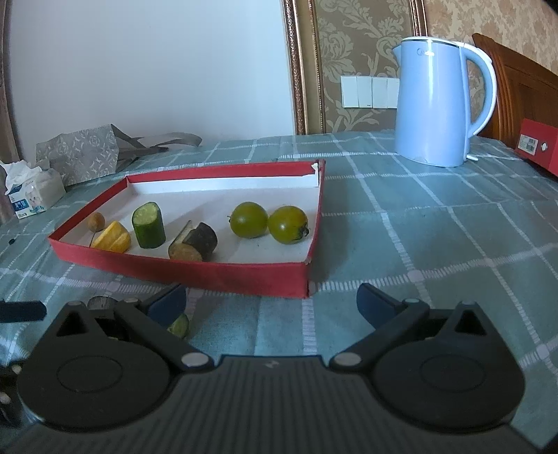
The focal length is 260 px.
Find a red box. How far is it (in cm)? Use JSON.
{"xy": [208, 192], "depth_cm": 35.4}
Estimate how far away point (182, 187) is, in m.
0.37
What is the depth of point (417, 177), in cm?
34.9
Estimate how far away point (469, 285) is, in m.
0.17
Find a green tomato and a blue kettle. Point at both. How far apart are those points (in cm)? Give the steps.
Green tomato: pixel (248, 218), depth ≈ 24.0 cm
Blue kettle: pixel (435, 128), depth ≈ 36.4 cm
Offset across the image ≈ 34.2 cm
Depth offset = 36.4 - 24.0 = 12.4 cm
Total distance = sqrt(offset across the image^2 + depth offset^2) = sqrt(34.2^2 + 12.4^2) = 36.4 cm
